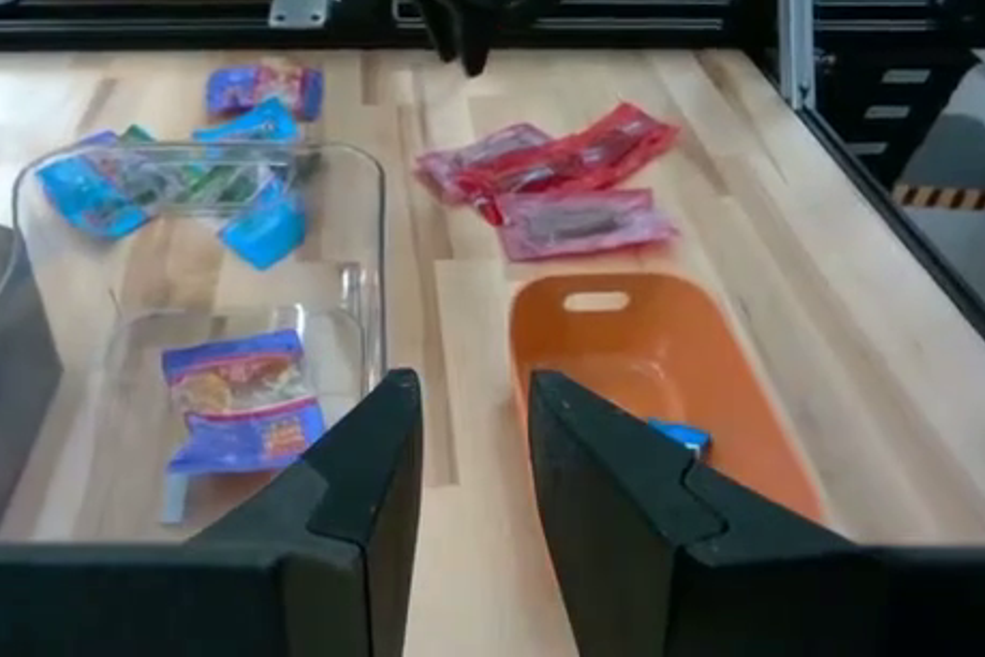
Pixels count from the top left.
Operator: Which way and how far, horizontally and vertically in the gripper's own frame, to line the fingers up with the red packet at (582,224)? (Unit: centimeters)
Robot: To line the gripper up with the red packet at (582,224) in its own frame, it should move 10.0 centimetres right and 6.8 centimetres down.
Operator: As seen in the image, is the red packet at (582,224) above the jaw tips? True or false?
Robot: True.
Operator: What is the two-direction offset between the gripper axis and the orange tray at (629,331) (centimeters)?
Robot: In the end effector's frame, pointing the fingers straight at the orange tray at (629,331) calls for a shift of 10.3 centimetres right and 9.7 centimetres down.
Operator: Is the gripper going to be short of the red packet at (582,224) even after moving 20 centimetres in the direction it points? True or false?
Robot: True
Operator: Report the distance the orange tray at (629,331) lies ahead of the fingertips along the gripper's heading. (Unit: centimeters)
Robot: Projected onto the approach axis, the distance from the fingertips to the orange tray at (629,331) comes to 24.0 centimetres.
